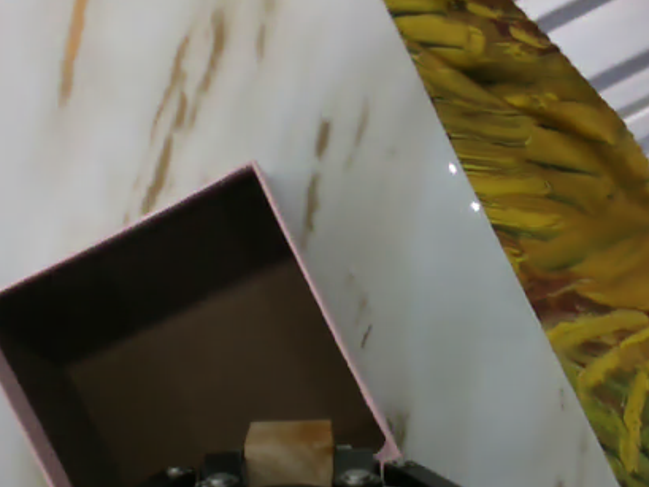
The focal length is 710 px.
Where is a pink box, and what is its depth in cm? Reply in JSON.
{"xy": [161, 343], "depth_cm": 38.1}
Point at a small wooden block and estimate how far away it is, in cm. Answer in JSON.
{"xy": [294, 460], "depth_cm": 14.3}
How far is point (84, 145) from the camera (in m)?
0.379
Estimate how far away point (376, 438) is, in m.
0.379
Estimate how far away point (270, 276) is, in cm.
37.8
